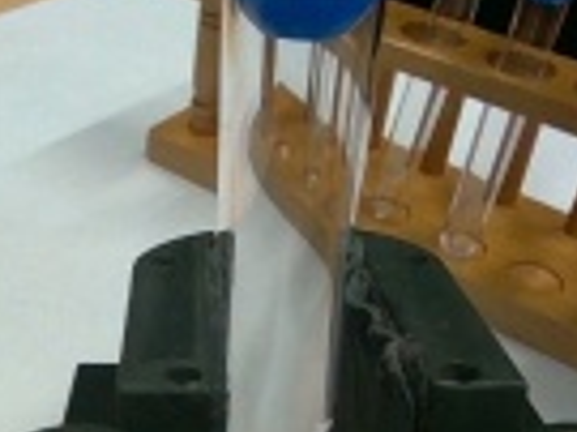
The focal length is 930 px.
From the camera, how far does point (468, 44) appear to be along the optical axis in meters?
0.315

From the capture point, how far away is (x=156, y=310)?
86 millimetres

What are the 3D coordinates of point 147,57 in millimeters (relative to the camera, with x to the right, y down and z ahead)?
(-73, -80, 476)

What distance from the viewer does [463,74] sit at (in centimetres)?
30.1

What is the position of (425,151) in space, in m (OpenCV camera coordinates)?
(0.054, -0.025, 0.385)

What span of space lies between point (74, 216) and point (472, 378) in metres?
0.292

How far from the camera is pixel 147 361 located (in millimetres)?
79

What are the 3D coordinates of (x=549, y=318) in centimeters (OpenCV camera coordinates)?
(8.6, 3.5, 31.8)

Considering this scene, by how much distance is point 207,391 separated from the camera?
3.02 inches

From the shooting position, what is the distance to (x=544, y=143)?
443 millimetres

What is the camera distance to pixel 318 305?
0.083m

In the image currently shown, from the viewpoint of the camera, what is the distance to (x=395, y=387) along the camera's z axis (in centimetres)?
8.0

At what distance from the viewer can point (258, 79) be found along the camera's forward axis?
0.234 feet
